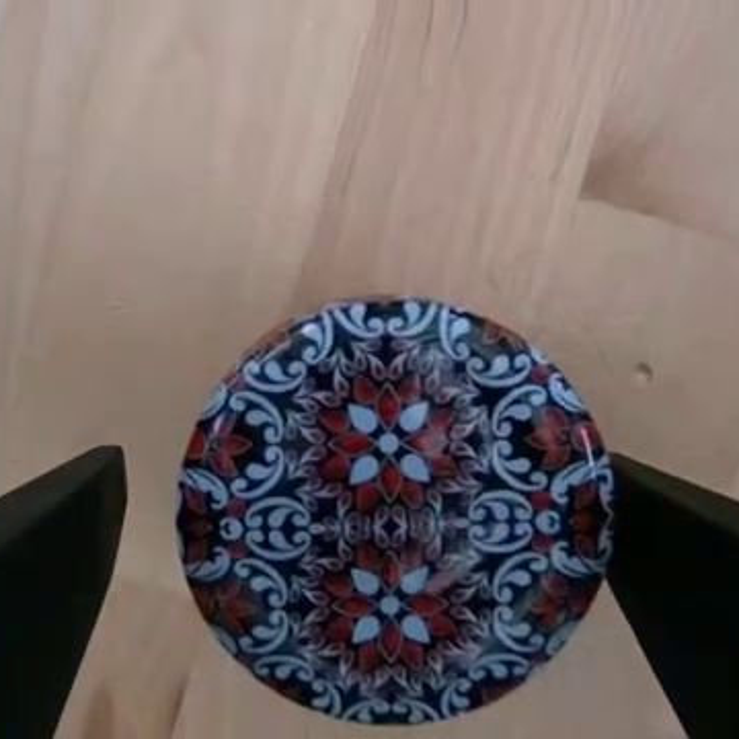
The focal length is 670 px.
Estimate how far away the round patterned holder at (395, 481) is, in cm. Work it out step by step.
Physical span ≈ 5.8 cm
Edges: (179, 512), (610, 512)
Span in pixels = 610 - 179 = 431 px
Depth = focal length * physical span / span in pixels = 670 * 5.8 / 431 = 9.0 cm
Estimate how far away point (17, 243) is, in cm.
12.5
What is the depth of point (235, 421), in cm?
9.1
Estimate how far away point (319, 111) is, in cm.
12.2
